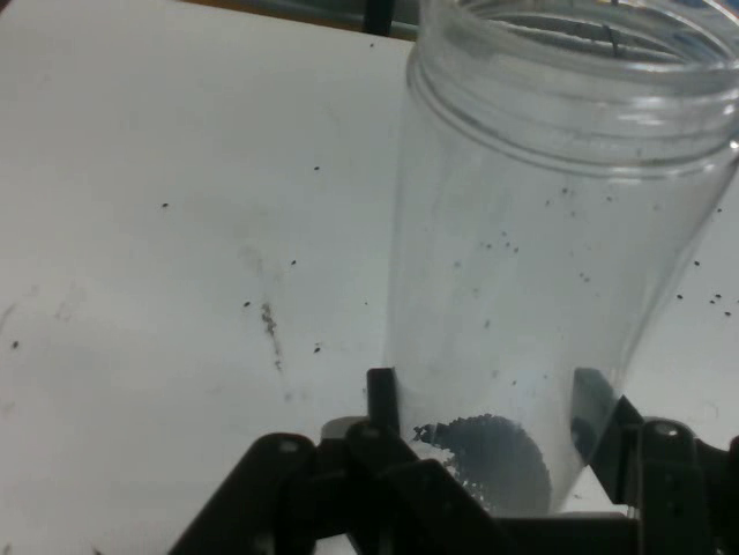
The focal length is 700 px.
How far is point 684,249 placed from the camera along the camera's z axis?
1.267 feet

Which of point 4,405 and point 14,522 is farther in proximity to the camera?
point 4,405

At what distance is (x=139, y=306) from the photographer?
0.33 m

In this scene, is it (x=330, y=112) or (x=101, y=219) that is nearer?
(x=101, y=219)

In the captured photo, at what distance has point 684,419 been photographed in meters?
0.33

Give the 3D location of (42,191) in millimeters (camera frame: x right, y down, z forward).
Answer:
(-170, -45, 366)

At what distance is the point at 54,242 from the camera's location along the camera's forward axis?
34.5 centimetres

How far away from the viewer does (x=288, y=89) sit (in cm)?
45.6

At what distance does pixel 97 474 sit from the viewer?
27.1cm

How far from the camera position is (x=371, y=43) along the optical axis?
0.51 m

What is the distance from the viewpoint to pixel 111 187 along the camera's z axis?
0.38 m

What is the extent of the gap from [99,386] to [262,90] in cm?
23.2

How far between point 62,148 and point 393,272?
0.20 meters

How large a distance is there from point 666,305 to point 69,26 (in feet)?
1.35

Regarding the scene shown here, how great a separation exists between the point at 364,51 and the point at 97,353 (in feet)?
0.97

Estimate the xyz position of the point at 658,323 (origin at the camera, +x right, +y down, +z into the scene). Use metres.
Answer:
(0.150, 0.024, 0.365)

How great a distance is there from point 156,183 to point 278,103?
0.10 m

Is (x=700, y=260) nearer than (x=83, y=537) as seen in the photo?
No

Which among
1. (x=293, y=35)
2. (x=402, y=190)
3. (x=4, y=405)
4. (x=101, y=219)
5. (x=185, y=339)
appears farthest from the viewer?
(x=293, y=35)

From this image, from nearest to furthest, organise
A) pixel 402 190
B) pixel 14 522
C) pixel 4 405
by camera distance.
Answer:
1. pixel 14 522
2. pixel 4 405
3. pixel 402 190

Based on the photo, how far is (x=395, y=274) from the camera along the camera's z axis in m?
0.36

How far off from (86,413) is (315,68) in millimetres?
285

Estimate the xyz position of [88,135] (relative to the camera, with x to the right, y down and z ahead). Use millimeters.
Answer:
(-159, -81, 399)
